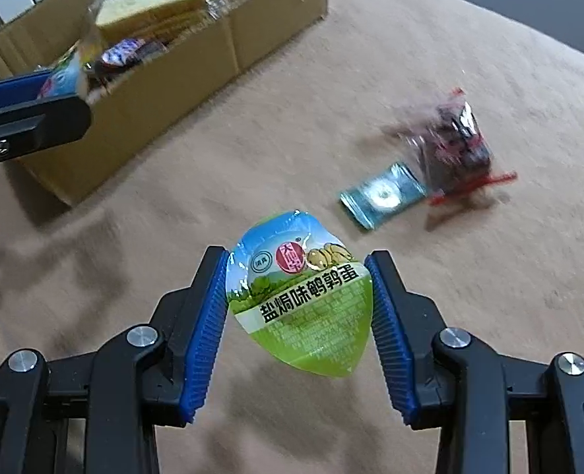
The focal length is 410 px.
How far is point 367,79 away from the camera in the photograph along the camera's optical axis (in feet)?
0.849

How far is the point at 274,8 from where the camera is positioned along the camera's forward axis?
241 millimetres

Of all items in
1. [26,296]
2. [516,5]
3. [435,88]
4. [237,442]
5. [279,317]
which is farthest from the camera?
[516,5]

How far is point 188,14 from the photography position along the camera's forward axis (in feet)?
0.818

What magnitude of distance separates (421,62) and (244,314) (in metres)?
0.232

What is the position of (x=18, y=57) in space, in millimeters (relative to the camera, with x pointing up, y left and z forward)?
(143, 240, 268)

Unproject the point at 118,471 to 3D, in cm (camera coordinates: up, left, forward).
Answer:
(-3.7, 2.5, 5.0)

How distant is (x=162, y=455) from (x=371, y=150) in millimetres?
207

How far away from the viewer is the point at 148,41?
0.787 feet

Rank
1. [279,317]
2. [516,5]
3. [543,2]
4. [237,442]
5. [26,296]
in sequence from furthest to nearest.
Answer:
[516,5], [543,2], [26,296], [237,442], [279,317]

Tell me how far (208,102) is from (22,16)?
192 mm

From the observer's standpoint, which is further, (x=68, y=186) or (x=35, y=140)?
(x=68, y=186)

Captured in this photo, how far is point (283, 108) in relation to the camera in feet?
0.837

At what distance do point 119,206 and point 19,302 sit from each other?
3.73 inches

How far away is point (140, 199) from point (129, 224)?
0.058ft

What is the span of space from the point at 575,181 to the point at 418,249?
11.9cm

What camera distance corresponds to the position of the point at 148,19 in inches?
9.56

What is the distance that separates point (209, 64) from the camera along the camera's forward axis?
0.776 feet

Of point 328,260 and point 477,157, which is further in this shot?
point 477,157

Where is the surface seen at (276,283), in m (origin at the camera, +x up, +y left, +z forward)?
(-0.013, 0.004, 0.113)

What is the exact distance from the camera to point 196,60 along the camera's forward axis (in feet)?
0.742

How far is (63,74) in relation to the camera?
0.129m

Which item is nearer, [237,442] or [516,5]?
[237,442]
